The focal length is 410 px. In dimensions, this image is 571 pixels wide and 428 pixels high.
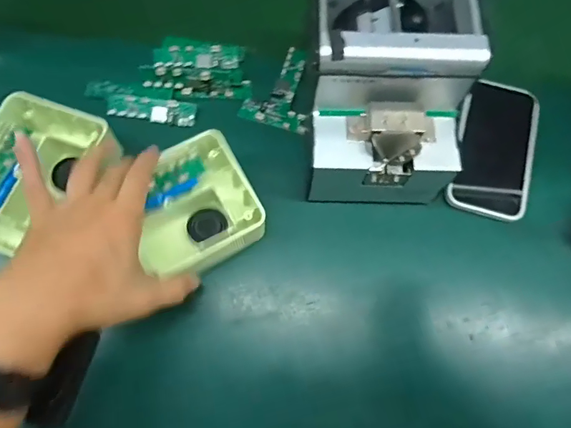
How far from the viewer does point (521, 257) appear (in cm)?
44.1

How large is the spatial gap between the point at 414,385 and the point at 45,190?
429mm

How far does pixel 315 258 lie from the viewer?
19.92 inches

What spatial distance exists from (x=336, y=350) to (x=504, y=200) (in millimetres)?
251

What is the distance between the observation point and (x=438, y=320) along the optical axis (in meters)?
0.486

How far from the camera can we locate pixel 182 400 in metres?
0.411

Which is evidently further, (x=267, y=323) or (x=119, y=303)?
(x=267, y=323)

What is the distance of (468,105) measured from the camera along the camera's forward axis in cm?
42.8

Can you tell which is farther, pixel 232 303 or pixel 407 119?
pixel 232 303

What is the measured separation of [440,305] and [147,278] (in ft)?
1.121

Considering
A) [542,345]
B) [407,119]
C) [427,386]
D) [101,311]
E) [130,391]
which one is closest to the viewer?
[101,311]

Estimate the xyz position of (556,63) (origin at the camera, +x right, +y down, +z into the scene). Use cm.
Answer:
(32.4, -18.0, 48.8)

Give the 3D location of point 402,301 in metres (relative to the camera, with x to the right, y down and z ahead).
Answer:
(0.143, 0.107, 0.498)

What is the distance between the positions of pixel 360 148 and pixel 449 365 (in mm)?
293

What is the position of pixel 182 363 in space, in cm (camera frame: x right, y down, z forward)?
(-10.7, 15.5, 42.4)

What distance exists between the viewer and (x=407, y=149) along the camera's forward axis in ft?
1.093

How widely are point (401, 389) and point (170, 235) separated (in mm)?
318

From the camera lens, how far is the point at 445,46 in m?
0.294

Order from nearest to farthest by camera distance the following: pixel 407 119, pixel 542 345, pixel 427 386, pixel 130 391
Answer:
pixel 407 119 → pixel 130 391 → pixel 542 345 → pixel 427 386

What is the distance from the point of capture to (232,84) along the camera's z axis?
0.439 m

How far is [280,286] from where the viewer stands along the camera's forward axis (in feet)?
1.616

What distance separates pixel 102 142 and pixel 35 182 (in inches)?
3.01

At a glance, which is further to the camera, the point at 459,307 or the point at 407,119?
the point at 459,307
